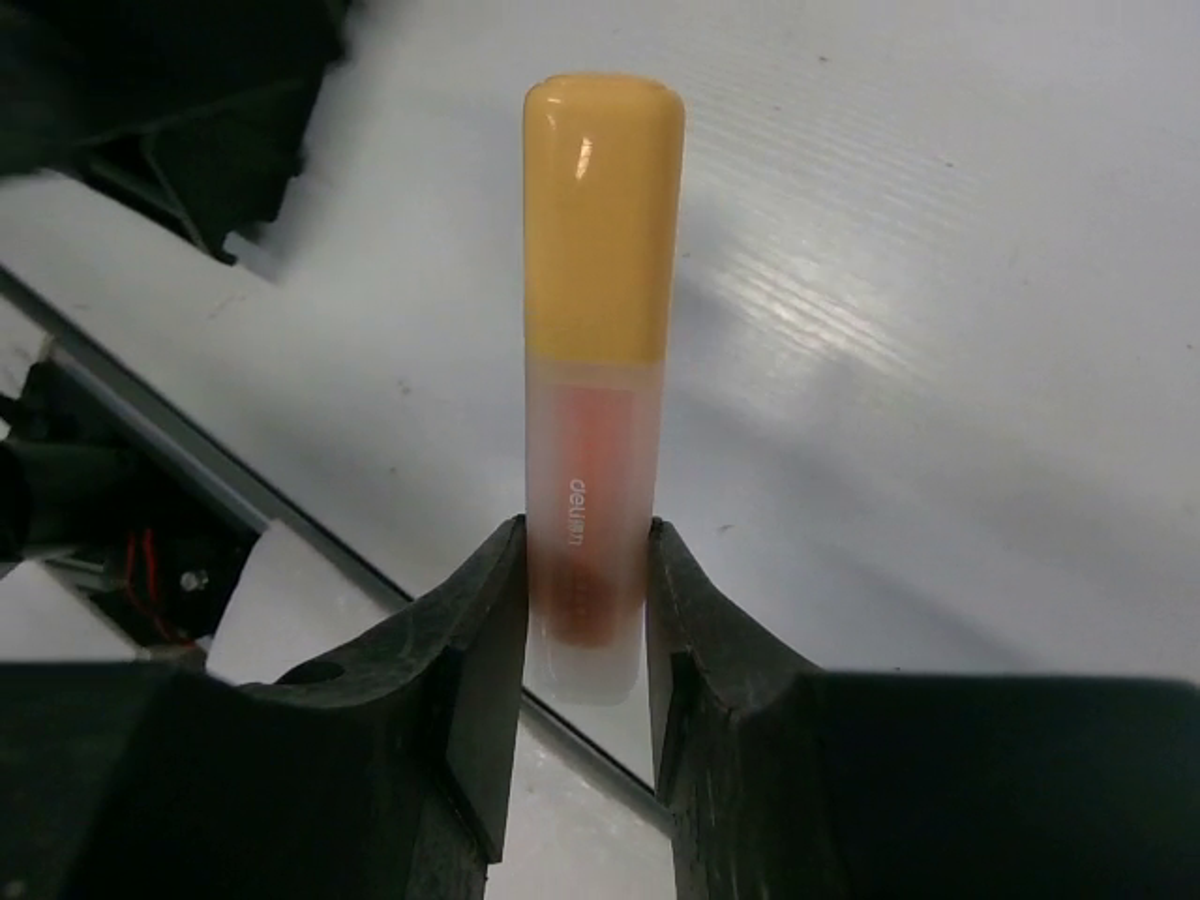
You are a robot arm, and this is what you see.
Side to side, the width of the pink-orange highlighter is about 0.9 inches.
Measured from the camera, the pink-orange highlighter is 4.0 inches away.
